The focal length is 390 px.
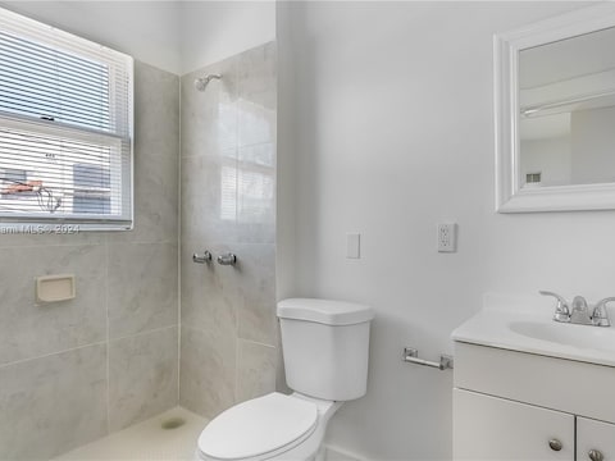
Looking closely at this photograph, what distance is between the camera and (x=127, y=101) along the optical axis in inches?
81.6

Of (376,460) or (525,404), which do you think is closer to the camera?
(525,404)

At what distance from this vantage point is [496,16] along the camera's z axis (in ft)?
4.62

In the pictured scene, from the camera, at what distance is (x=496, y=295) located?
1391 mm

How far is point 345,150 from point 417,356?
95 cm

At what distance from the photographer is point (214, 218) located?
2112 mm

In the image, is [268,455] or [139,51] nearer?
[268,455]

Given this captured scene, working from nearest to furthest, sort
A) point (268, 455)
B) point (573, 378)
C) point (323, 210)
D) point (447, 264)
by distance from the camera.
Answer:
1. point (573, 378)
2. point (268, 455)
3. point (447, 264)
4. point (323, 210)

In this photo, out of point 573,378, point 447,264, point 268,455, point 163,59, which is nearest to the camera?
point 573,378

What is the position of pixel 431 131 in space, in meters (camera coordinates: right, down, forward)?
(0.50, -0.40, 1.55)

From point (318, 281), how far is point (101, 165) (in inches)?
48.0

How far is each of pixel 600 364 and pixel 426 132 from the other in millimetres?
1002

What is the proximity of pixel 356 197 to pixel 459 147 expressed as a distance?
1.59 ft

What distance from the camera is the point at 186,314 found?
90.0 inches

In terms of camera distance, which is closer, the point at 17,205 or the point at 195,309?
the point at 17,205

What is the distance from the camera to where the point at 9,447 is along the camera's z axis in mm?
1688

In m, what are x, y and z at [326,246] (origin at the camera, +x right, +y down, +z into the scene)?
(0.09, 0.08, 1.86)

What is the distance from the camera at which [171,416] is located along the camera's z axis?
2218 millimetres

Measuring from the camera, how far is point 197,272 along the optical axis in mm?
2213

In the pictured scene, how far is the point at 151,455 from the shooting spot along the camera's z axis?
188cm

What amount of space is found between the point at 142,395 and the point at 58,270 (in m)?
0.81

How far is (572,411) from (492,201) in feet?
2.40

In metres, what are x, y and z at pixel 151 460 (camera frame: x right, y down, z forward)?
(-0.71, 1.06, 1.83)
